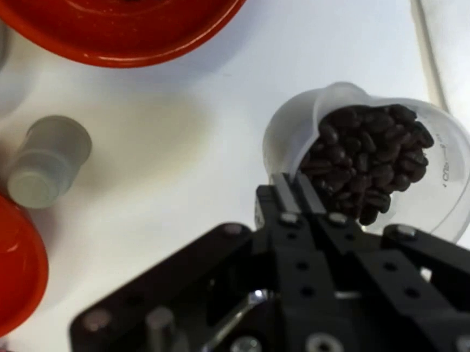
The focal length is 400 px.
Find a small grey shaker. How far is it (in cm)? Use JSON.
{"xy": [51, 160], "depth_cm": 23.5}
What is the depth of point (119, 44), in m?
0.23
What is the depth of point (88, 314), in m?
0.09
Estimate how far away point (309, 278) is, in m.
0.09
